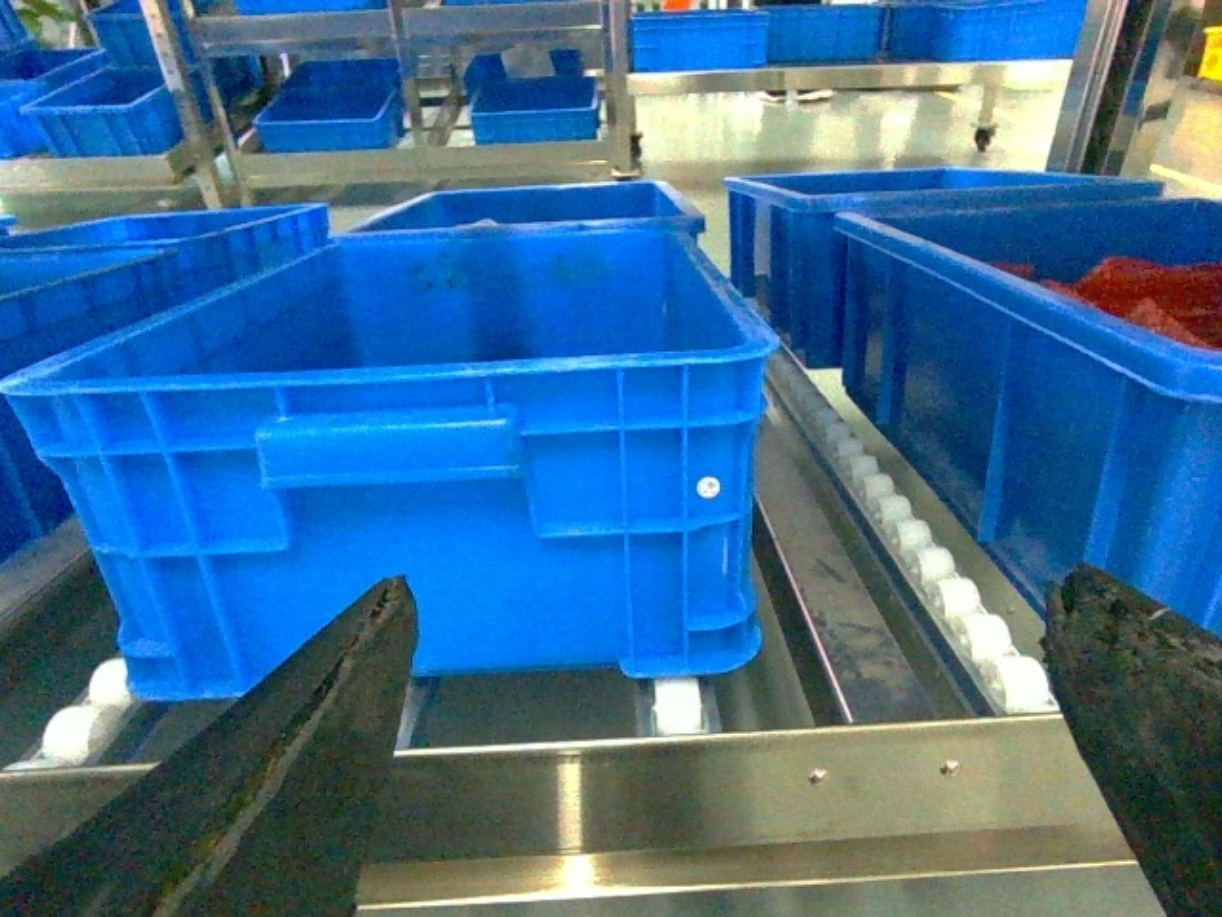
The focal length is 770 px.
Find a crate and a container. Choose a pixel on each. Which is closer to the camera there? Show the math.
Crate: at (787, 247), depth: about 83.2 cm
Container: at (506, 419), depth: about 29.9 cm
Depths: 29.9 < 83.2
Answer: container
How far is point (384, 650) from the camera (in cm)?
8.9
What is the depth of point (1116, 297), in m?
0.65
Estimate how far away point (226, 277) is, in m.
0.83
